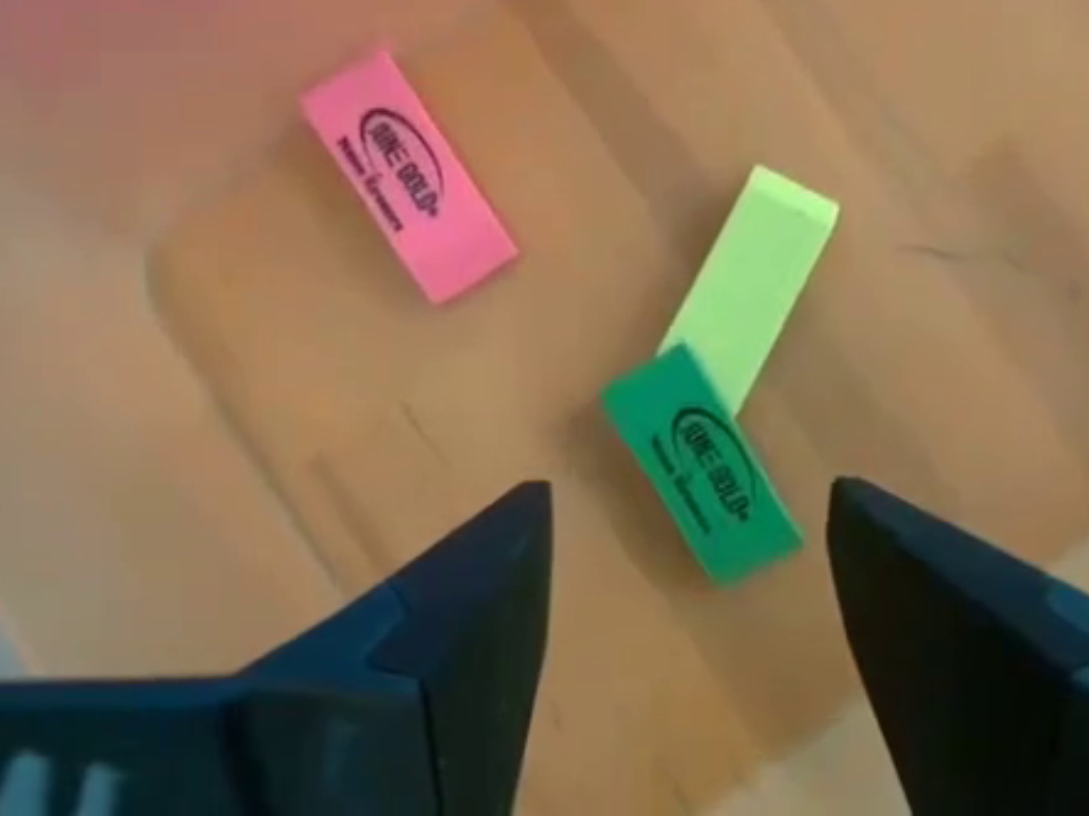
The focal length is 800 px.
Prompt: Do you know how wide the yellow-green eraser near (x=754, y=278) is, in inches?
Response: 0.8 inches.

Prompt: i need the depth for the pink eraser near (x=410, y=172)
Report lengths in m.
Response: 0.160 metres.

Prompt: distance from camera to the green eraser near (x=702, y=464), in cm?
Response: 15.3 centimetres.

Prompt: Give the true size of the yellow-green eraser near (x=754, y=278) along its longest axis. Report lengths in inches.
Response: 1.7 inches.

